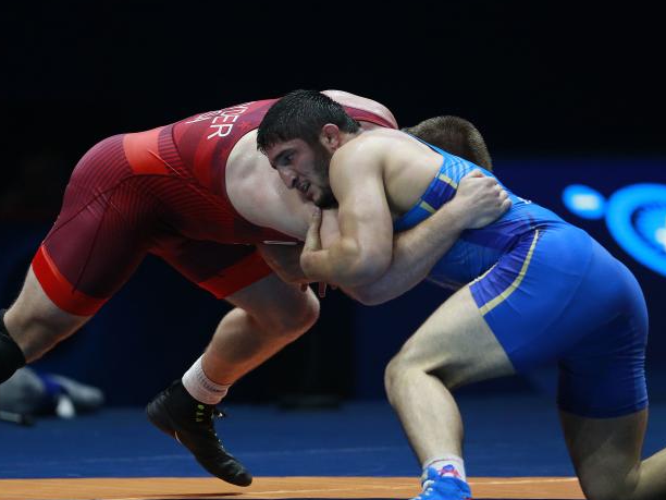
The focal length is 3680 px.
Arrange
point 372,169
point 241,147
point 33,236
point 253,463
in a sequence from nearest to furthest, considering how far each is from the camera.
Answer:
point 372,169, point 241,147, point 253,463, point 33,236

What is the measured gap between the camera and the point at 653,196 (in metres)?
18.4

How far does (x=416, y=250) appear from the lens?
779 centimetres

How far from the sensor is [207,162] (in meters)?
9.36

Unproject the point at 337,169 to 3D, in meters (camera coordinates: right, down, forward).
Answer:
(0.01, -0.17, 7.71)

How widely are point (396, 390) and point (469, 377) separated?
0.62 ft

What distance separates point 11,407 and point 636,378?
26.7ft

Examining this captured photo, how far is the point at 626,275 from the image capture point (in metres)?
7.97

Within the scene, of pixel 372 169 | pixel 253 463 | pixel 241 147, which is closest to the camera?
pixel 372 169

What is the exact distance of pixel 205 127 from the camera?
9.51 meters

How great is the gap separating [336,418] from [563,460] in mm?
4378

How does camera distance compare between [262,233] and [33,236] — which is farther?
[33,236]

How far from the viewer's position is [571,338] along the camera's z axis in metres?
7.79

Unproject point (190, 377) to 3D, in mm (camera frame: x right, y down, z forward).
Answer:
(-395, 354, 10214)

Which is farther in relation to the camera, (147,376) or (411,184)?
(147,376)

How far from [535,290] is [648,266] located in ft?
34.3

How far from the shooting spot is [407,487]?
32.9 ft

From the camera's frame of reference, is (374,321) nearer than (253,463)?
No

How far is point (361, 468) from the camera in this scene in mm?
11504

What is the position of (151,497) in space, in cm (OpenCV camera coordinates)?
(-47, 64, 947)

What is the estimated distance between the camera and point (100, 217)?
31.3 feet

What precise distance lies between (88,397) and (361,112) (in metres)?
8.00

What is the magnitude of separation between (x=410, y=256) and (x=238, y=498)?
177 centimetres
